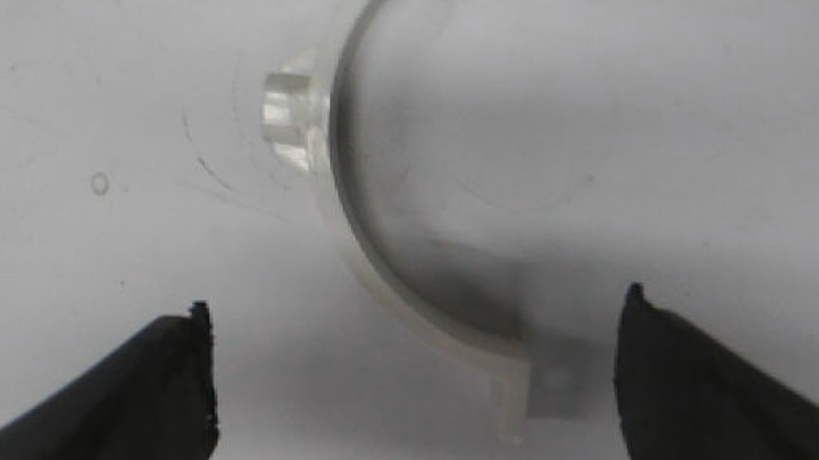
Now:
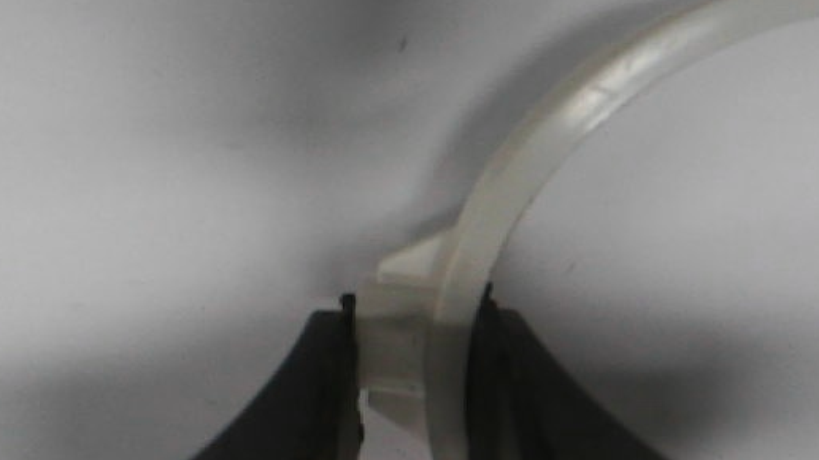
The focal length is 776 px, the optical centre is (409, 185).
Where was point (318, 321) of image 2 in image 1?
on the gripper
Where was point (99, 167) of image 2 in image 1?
out of view
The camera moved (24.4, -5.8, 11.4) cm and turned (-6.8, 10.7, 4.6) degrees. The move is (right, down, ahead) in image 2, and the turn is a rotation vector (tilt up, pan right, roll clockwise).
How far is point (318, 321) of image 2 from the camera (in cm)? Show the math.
Match in image 1: it moves with the camera, so can't triangulate
Estimated depth ≈ 11.8 cm
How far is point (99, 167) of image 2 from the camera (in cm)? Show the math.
Match in image 1: out of view, so can't triangulate
Estimated depth ≈ 13.0 cm
